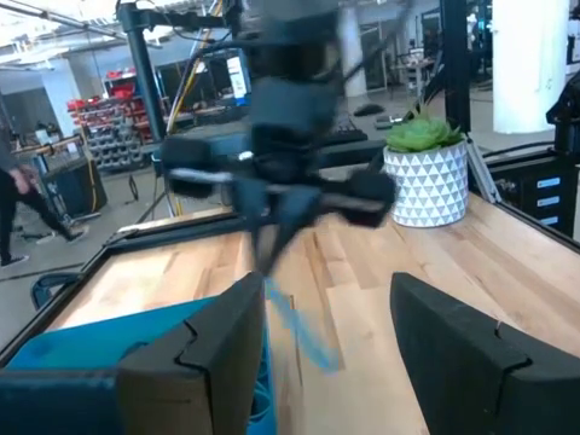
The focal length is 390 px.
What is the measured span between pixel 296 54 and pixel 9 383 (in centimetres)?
24.8

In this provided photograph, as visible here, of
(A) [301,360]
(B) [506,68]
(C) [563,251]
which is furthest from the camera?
(B) [506,68]

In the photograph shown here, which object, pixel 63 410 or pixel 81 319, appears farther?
pixel 81 319

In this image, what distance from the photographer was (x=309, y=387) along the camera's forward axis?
0.38 metres

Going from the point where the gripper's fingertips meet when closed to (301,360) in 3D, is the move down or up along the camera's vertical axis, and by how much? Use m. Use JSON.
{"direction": "down", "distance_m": 0.133}

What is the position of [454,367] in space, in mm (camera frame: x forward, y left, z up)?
(72, -31, -28)

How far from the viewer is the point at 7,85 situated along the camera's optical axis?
13.063ft

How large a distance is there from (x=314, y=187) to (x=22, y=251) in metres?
3.88

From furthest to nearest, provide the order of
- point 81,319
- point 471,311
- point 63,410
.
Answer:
point 81,319, point 471,311, point 63,410

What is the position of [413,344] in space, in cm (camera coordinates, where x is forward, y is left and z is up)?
(9.0, -2.9, -3.0)

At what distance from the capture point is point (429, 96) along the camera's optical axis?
0.72 meters

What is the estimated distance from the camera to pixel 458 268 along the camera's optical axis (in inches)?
20.15

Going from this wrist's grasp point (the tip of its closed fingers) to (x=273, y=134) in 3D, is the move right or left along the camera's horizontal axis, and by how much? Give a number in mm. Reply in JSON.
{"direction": "left", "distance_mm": 22}

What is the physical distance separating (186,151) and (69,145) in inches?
171.58

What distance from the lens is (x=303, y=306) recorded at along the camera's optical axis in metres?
0.51

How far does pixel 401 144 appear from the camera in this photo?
2.067ft

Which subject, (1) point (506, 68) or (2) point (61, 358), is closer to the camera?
(2) point (61, 358)

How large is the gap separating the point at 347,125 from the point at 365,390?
994 millimetres

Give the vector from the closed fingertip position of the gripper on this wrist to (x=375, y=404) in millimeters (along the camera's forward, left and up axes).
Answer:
(234, -65, -146)

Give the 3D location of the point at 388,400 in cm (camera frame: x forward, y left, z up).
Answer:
(34.5, -8.8, -16.3)

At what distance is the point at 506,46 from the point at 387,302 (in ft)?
12.28

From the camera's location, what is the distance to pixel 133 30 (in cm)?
111.6

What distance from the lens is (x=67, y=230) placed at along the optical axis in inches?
138.86

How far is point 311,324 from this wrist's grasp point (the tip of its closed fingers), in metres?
0.38

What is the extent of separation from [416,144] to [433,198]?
9.1cm

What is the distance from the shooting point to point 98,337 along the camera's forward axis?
434 millimetres

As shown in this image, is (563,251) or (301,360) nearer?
(301,360)
